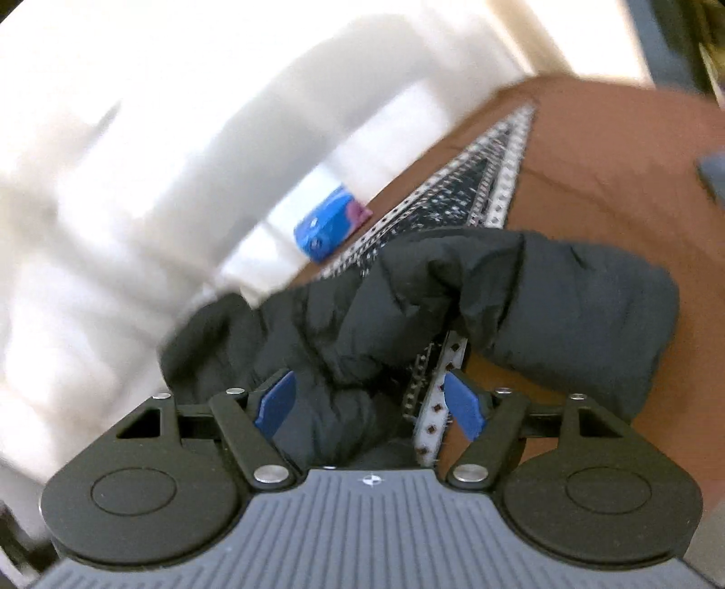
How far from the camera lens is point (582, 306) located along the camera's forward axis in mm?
176

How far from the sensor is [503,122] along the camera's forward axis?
1.517ft

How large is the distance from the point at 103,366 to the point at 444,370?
72.6 cm

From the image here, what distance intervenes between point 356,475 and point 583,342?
17.4 centimetres

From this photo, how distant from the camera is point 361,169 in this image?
22.20 inches

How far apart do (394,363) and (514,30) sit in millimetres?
645

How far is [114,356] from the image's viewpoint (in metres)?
0.569

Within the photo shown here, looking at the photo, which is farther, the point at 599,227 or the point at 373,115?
the point at 373,115

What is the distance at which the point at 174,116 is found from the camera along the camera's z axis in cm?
40.6

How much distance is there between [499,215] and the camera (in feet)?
1.187

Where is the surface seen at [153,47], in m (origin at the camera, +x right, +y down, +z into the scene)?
(-0.328, -0.382, 0.324)

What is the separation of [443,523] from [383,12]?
623 mm

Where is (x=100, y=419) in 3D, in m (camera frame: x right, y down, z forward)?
(-0.712, 0.323, 0.636)

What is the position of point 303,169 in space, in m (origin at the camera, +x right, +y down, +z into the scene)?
(-0.111, -0.218, 0.532)

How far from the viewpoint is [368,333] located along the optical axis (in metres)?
0.274

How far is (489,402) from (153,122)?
0.574 metres

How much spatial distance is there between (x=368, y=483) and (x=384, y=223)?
483mm

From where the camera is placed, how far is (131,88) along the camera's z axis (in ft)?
1.139

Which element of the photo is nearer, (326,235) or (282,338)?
(282,338)

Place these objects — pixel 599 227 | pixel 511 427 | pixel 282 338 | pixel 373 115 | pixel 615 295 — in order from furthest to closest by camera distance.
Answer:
pixel 373 115, pixel 282 338, pixel 599 227, pixel 615 295, pixel 511 427

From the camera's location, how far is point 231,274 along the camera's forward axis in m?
0.587

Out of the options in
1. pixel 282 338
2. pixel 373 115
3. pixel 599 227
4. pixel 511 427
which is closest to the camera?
pixel 511 427

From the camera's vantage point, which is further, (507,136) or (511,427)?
(507,136)
